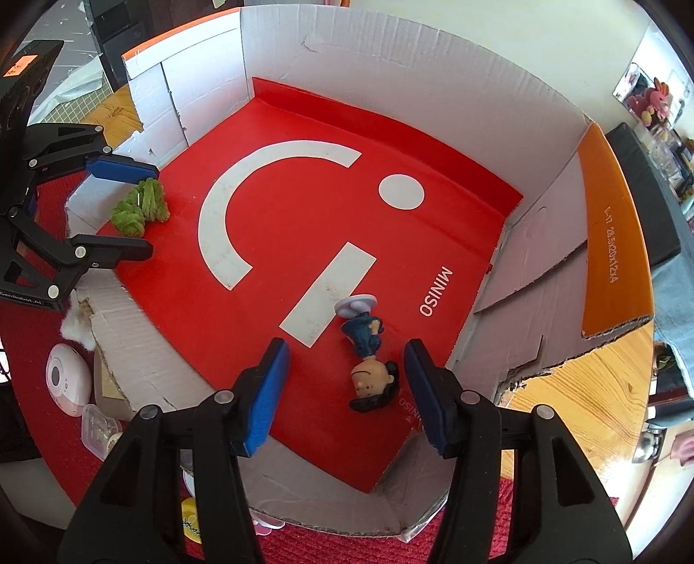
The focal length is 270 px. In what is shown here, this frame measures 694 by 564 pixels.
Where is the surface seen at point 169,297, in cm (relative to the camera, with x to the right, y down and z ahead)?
(-9.7, 1.1, 12.5)

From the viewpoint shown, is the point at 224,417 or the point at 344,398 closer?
the point at 224,417

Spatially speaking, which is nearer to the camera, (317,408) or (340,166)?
(317,408)

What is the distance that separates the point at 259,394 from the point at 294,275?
68 millimetres

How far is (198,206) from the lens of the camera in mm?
146

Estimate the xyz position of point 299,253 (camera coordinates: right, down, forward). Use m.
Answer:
(-0.024, -0.012, 0.137)

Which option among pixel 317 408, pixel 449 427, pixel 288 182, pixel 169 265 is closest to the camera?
pixel 449 427

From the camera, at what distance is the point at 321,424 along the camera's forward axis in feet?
0.35

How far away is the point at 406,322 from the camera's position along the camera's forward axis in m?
0.13

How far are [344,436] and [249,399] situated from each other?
0.06 m

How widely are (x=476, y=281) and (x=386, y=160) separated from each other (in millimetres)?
95

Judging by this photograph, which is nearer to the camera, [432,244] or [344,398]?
[344,398]

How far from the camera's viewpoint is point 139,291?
125 millimetres

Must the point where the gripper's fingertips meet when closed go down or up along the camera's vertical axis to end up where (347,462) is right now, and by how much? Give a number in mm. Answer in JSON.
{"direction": "down", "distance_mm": 48}

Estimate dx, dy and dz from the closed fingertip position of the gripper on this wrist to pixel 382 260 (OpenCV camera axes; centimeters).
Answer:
(1.8, -4.5, 0.8)

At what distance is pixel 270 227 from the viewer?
0.465ft

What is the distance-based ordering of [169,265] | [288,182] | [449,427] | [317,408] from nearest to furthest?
1. [449,427]
2. [317,408]
3. [169,265]
4. [288,182]

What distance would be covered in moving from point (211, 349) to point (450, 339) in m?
0.12

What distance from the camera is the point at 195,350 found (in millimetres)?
116

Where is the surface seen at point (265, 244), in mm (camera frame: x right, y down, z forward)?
(-42, -17, 138)

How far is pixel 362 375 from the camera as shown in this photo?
0.349 feet

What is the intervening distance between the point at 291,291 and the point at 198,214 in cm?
8.0

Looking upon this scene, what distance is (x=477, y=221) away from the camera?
150 mm

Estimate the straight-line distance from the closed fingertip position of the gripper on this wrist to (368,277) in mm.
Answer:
38

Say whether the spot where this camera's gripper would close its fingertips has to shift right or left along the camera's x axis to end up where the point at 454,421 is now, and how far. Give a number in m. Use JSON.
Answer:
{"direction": "right", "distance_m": 0.030}

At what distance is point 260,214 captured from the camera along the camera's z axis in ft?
0.47

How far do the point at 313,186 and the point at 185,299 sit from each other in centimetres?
9.8
